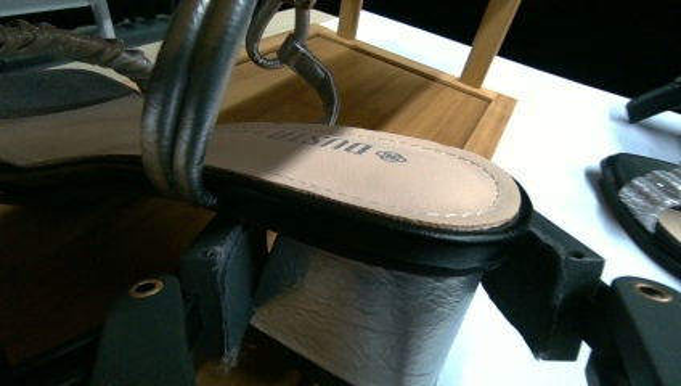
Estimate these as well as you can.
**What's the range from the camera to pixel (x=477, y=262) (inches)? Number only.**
2.6

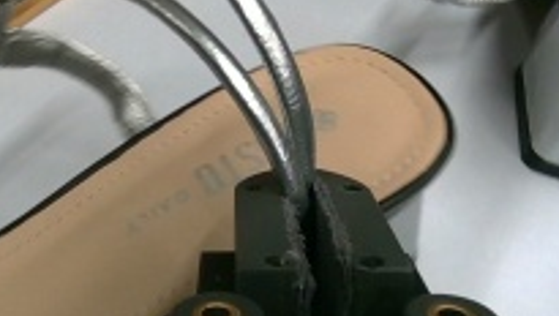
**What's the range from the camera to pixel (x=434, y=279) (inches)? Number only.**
7.0

